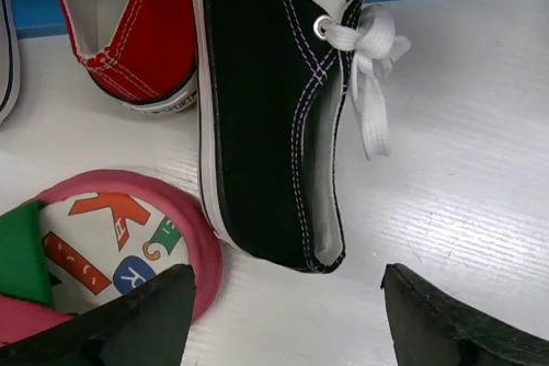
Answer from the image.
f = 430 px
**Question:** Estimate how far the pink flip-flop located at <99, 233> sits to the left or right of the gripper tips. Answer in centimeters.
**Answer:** 10.2 centimetres left.

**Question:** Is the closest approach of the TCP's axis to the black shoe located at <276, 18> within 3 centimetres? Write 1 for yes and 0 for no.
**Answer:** 0

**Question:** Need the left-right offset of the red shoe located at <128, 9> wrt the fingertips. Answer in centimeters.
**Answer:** 6.8 centimetres left.

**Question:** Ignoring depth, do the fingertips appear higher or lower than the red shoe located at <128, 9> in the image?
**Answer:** Lower.

